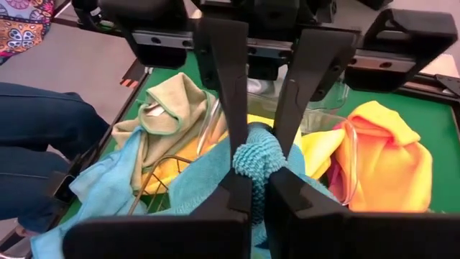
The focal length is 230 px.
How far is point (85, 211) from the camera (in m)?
0.337
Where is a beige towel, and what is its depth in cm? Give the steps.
Location: (173, 112)
Edge pixels: (140, 107), (179, 149)
Apparent span = √((179 − 140)² + (149 − 107)²) = 57 px
True span ≈ 11.2 cm
Depth = focal length × true span ÷ apparent span = 230 × 11.2 ÷ 57 = 45.2 cm
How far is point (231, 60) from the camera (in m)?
0.128
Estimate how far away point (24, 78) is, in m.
1.744
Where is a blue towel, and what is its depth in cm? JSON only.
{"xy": [101, 188], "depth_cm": 34.5}
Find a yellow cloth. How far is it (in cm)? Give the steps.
Location: (321, 142)
Edge pixels: (321, 132), (326, 168)
Apparent span = √((326 − 321)² + (168 − 132)²) = 36 px
True span ≈ 6.1 cm
Depth = focal length × true span ÷ apparent span = 230 × 6.1 ÷ 36 = 39.0 cm
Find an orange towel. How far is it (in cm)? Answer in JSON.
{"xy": [395, 160], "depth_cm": 41.5}
